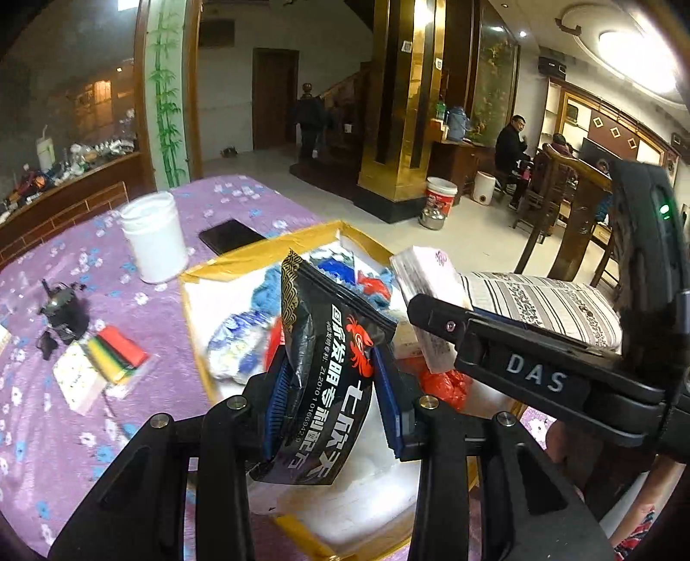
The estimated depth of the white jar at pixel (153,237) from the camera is 26.0 centimetres.
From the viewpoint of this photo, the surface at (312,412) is 8.4 centimetres away.
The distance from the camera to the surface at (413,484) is 14.6 centimetres.
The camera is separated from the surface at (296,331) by 9.9 centimetres.
